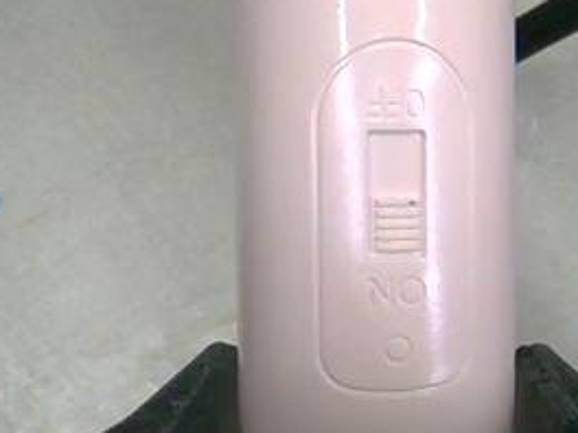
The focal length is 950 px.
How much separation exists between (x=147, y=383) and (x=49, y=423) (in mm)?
36

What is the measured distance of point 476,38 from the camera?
10.9 centimetres

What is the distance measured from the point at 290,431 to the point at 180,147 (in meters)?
0.227

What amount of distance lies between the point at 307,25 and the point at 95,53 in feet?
0.736

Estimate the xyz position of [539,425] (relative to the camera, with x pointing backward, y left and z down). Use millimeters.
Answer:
(-117, -32, 26)

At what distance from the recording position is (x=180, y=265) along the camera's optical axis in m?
0.334

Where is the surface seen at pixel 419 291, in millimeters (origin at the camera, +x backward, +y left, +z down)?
(-107, -15, 9)

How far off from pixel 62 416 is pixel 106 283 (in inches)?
1.94

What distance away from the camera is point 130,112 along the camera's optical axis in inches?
12.83

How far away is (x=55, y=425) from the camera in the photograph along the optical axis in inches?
13.21

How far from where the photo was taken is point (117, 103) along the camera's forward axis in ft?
1.066

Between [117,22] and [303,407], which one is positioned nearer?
[303,407]

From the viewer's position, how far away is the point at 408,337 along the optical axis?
10.7 centimetres

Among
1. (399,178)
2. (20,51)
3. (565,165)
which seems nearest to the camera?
(399,178)

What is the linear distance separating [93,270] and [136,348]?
0.031 m

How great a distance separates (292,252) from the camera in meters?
0.110

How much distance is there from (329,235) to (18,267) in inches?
9.42

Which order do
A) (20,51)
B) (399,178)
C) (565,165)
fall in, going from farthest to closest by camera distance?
(565,165) → (20,51) → (399,178)

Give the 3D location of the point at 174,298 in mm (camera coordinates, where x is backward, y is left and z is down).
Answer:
(-335, 39, 29)

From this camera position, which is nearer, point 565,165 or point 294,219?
point 294,219

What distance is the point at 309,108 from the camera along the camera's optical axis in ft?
0.357

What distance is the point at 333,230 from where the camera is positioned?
10.8 centimetres
